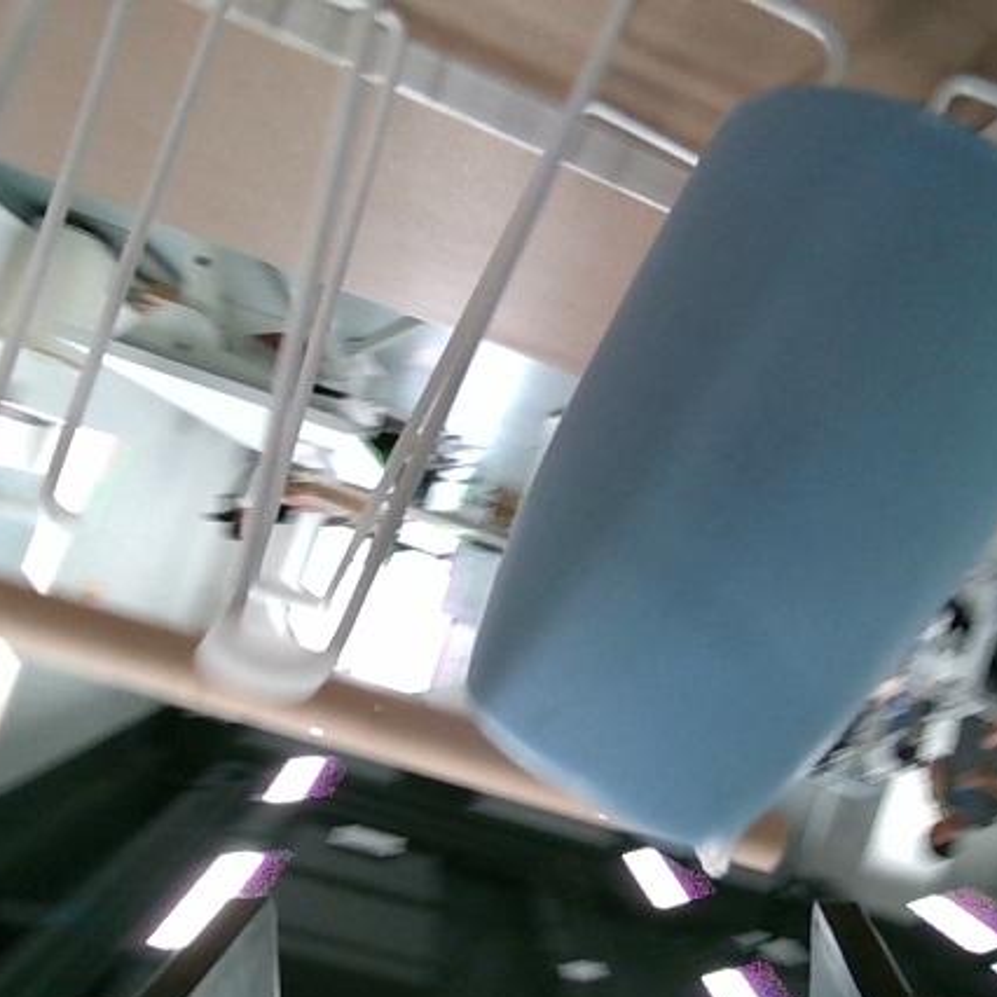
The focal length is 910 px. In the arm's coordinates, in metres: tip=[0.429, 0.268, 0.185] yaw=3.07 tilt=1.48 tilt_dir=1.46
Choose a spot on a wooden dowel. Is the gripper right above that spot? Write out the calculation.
Wooden dowel: pixel (132, 630)
Spot straight below the gripper: (844, 32)
Gap right in the image ≈ -0.094 m
Gap up in the image ≈ -0.012 m
Image right, in the arm's axes = (cos(yaw), sin(yaw)) = (cos(3.07), sin(3.07)) = (-0.997, 0.072)
Image up, in the arm's axes = (-sin(yaw), cos(yaw)) = (-0.072, -0.997)
Move = gap right × image right + gap up × image up = -0.094 × (-0.997, 0.072) + (-0.012) × (-0.072, -0.997) = (0.095, 0.005) m
Target = tip + move = (0.429, 0.268) + (0.095, 0.005) = (0.524, 0.273) m
Distance to move = √(0.095² + 0.005²) = 0.095 m
Lined up (within 0.02 m)? 0.095 ≥ 0.02, so no
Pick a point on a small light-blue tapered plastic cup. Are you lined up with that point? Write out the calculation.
Small light-blue tapered plastic cup: pixel (789, 469)
Spot straight below the gripper: (844, 32)
Gap right in the image ≈ 0.010 m, after correcting for the viewing angle (in raw pixels, the point is left of the landing spot)
Gap up in the image ≈ 0.038 m, after correcting for the viewing angle (in raw pixels, the point is below the landing spot)
Image right, in the arm's axes = (cos(yaw), sin(yaw)) = (cos(3.07), sin(3.07)) = (-0.997, 0.072)
Image up, in the arm's axes = (-sin(yaw), cos(yaw)) = (-0.072, -0.997)
Move = gap right × image right + gap up × image up = 0.010 × (-0.997, 0.072) + 0.038 × (-0.072, -0.997) = (-0.013, -0.037) m
Target = tip + move = (0.429, 0.268) + (-0.013, -0.037) = (0.416, 0.231) m
Distance to move = √((-0.013)² + (-0.037)²) = 0.039 m
Lined up (within 0.02 m)? 0.039 ≥ 0.02, so no
